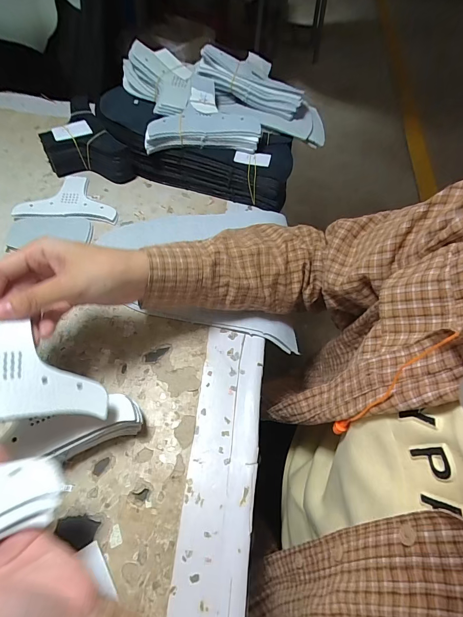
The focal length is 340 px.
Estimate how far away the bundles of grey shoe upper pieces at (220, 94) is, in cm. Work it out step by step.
Endpoints: (123, 78), (321, 120)
True size ≈ 27.8 cm
Size in pixels = √((321 − 123)² + (120 − 78)²) = 202 px
Distance from the camera = focal length × true size / size in pixels = 340 × 27.8 / 202 = 46.8 cm
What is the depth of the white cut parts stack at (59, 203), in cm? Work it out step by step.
Endpoints: (12, 210), (118, 216)
True size ≈ 14.3 cm
Size in pixels = √((118 − 12)² + (216 − 210)²) = 106 px
Distance from the camera = focal length × true size / size in pixels = 340 × 14.3 / 106 = 45.9 cm
